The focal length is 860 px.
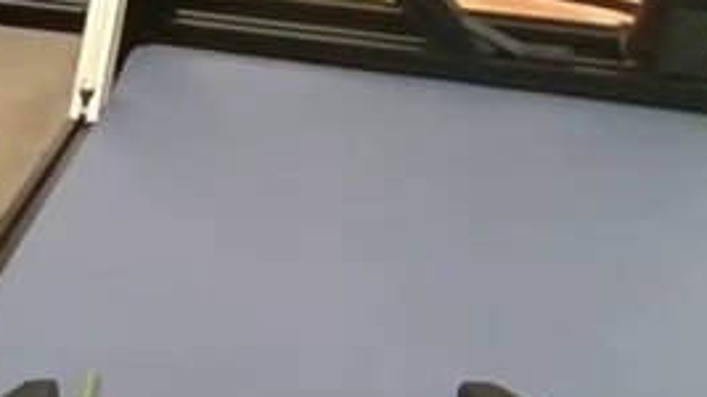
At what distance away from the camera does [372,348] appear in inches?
16.39

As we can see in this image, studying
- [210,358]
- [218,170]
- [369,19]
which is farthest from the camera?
[369,19]

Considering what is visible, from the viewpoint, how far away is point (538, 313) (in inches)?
17.67

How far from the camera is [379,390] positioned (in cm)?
39.6

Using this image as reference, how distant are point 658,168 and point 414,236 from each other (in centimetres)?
16.8

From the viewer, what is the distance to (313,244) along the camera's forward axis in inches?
18.53

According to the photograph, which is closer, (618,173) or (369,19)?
(618,173)

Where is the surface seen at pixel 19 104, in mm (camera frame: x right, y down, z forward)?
(-828, -238, 2045)

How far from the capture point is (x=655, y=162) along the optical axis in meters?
0.56

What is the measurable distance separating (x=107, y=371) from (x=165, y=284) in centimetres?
6.5

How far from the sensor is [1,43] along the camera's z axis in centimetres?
226.6

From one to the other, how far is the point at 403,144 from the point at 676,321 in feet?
0.61

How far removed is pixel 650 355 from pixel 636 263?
68mm

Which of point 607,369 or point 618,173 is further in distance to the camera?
point 618,173

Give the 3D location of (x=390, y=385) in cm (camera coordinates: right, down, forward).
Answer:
(1.6, 8.6, 40.0)

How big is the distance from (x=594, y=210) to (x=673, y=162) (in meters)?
0.08

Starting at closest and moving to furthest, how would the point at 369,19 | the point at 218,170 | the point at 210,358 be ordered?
the point at 210,358 < the point at 218,170 < the point at 369,19

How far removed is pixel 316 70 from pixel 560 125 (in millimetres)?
164

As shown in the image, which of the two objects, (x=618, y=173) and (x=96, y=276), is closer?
(x=96, y=276)

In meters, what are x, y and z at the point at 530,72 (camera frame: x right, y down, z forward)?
(0.113, -0.082, 0.612)

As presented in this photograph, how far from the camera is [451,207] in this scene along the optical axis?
50.9 centimetres

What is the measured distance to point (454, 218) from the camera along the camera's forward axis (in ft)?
1.65

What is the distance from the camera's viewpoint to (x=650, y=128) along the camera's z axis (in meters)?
0.59
